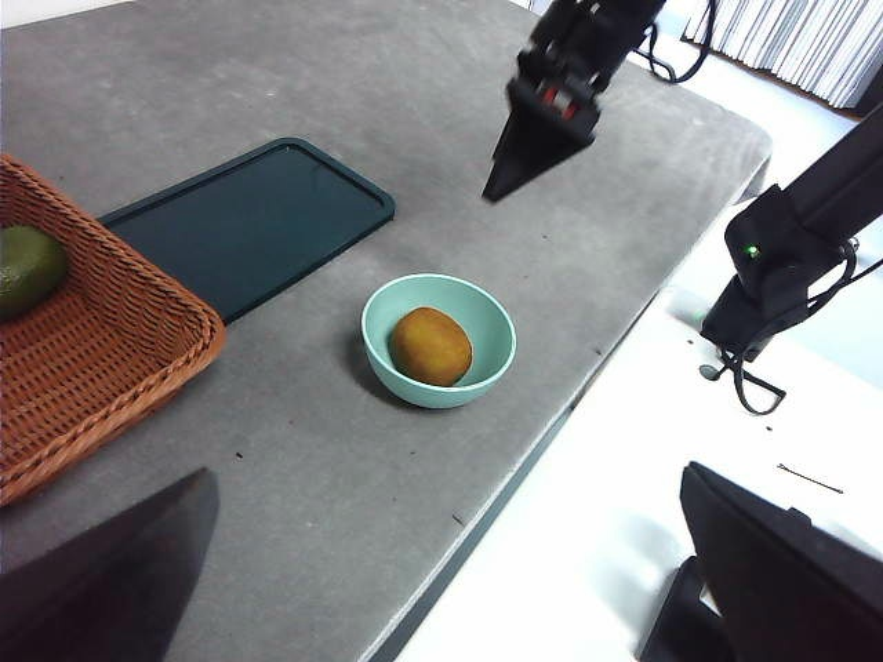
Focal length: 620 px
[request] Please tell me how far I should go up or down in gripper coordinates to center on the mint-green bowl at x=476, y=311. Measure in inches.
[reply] down by 3.7 in
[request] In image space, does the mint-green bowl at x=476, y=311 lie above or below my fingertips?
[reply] above
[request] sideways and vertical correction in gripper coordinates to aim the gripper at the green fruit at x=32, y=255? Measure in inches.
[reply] left by 11.7 in, down by 1.4 in
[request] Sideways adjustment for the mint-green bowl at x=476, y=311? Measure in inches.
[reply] right by 0.8 in
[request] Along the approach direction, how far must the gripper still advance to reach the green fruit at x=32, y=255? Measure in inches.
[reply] ~13.0 in
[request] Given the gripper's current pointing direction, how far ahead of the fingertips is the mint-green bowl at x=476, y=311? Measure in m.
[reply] ~0.388 m
